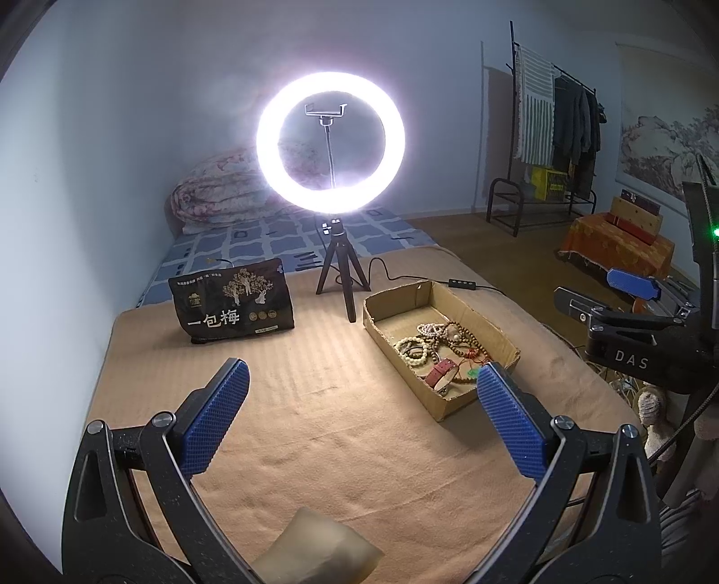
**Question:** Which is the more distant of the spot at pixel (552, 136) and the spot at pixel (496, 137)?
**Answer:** spot at pixel (496, 137)

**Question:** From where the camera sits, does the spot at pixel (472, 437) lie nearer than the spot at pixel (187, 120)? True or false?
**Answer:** true

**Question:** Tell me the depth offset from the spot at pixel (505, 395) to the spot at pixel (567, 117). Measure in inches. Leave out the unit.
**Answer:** 52.4

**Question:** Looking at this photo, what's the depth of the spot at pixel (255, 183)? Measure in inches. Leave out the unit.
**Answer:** 43.4

